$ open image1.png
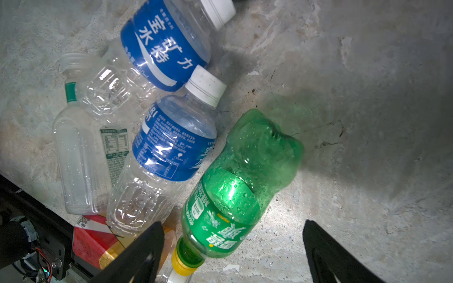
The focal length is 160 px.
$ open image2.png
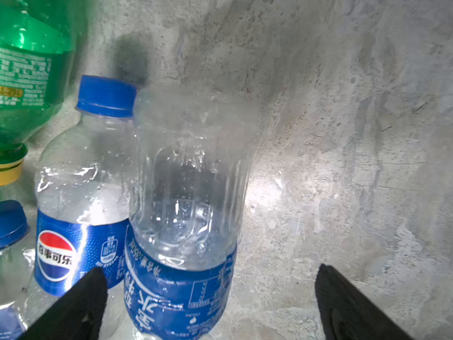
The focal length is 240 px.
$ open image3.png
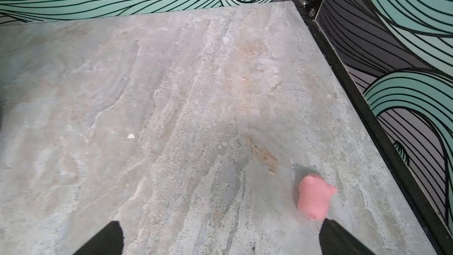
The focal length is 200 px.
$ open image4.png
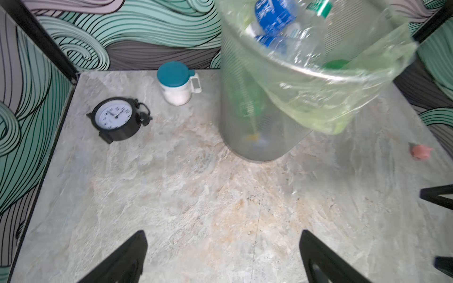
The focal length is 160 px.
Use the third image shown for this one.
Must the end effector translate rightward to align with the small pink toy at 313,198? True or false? true
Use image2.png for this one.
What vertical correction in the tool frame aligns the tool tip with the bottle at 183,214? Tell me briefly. 1.0 centimetres up.
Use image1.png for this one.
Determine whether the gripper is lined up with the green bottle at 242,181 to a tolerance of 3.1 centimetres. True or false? true
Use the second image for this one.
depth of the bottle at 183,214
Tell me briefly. About 11.0 centimetres from the camera.
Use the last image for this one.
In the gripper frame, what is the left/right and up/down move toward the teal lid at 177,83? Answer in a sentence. You'd go 11.2 centimetres to the left and 3.8 centimetres up.
